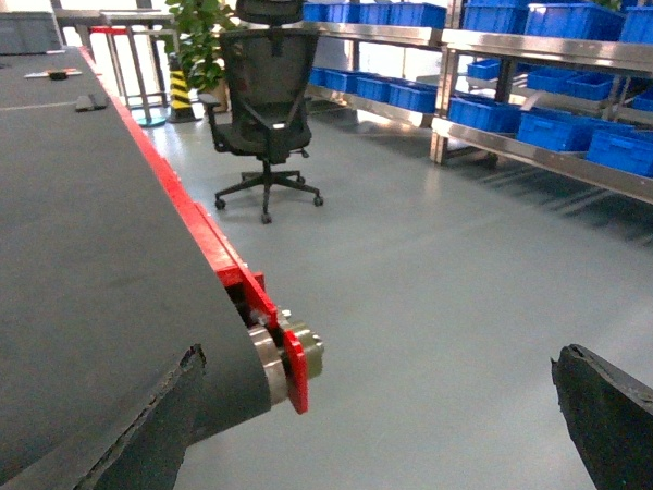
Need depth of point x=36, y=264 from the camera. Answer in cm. 56
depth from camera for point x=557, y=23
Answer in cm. 224
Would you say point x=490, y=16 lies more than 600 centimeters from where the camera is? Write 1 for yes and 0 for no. 0
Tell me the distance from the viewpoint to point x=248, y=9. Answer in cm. 200
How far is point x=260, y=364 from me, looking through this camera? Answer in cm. 42
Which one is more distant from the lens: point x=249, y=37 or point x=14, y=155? point x=249, y=37
